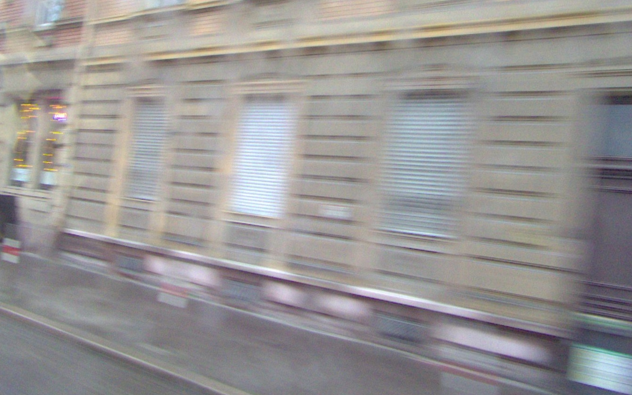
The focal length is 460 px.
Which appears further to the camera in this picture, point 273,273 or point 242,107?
point 242,107

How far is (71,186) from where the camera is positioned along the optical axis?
9281 mm

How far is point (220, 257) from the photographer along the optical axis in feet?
24.8

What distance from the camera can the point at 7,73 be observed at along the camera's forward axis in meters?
10.8

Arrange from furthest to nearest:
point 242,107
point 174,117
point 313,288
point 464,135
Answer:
point 174,117
point 242,107
point 313,288
point 464,135

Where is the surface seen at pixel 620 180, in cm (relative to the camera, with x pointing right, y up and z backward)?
(344, 17, -569)

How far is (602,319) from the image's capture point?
5.05 m

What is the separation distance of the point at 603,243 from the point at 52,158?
10790 mm

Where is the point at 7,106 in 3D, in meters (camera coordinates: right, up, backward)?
(-7.67, 2.19, -10.83)

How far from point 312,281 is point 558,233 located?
10.3 feet

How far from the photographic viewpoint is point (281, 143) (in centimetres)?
754

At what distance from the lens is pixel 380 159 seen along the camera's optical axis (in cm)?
664

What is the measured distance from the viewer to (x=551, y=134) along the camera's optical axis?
580cm

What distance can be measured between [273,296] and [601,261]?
4.23m

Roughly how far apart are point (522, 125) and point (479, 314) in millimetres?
2264

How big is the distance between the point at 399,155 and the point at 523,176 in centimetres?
160

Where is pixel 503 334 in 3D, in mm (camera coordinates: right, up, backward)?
(2223, -1593, -5762)

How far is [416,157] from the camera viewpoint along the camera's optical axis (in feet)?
21.7

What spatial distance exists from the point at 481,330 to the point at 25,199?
33.0 ft

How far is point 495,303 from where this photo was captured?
5824 millimetres

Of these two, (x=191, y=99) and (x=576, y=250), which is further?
(x=191, y=99)

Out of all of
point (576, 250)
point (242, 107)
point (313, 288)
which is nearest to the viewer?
point (576, 250)

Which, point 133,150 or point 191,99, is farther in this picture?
point 133,150
